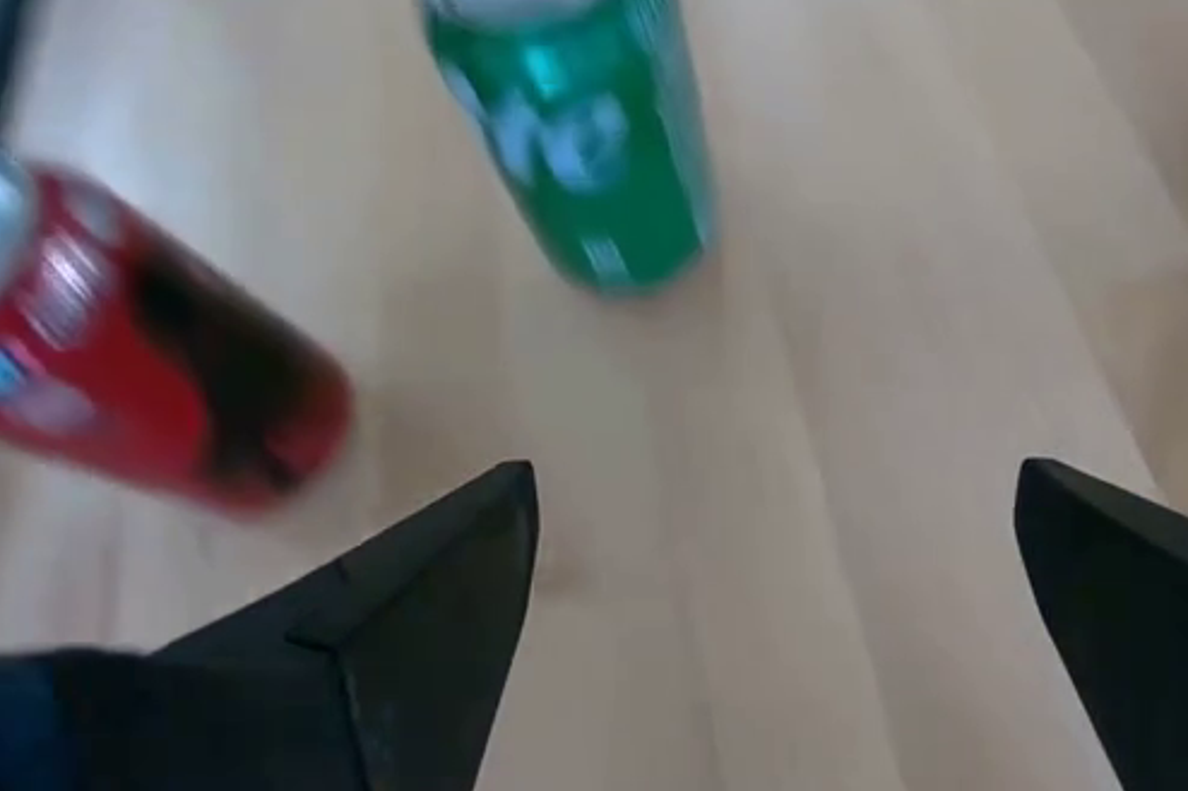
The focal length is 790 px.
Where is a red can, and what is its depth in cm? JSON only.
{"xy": [121, 364], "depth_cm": 17.7}
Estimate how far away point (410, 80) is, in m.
0.338
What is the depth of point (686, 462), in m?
0.246
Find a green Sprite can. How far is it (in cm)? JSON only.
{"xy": [554, 30], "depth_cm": 17.4}
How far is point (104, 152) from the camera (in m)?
0.346
